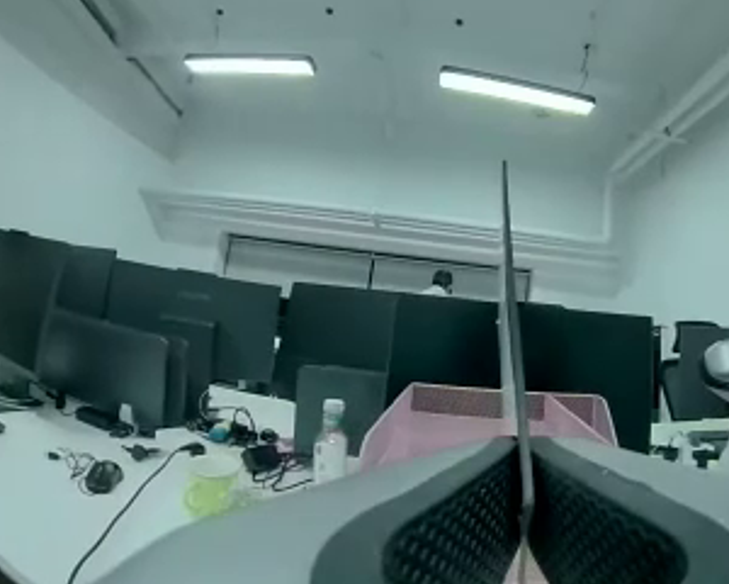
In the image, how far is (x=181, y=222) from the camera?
410.6 centimetres

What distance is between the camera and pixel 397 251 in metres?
3.701

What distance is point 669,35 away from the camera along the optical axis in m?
1.617

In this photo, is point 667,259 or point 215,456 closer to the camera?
point 215,456

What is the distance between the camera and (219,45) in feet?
10.405

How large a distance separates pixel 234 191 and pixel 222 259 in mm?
731

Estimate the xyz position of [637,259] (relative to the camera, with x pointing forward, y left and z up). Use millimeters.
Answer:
(2795, -2541, 288)

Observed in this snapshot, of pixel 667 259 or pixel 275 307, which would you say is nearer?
pixel 275 307

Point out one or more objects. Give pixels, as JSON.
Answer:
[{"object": "notebook", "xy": [509, 334]}]

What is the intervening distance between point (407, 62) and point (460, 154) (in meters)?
1.054

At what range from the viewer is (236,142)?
12.899 ft

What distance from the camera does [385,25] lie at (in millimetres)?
2559

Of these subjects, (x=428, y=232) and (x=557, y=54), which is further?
(x=428, y=232)

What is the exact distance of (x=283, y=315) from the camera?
1276 millimetres

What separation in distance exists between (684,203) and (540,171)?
4.884 ft

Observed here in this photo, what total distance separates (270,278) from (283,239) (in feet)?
1.440

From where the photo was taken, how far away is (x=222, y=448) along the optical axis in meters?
0.932

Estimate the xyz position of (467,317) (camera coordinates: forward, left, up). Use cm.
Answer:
(66.2, -18.6, -4.9)
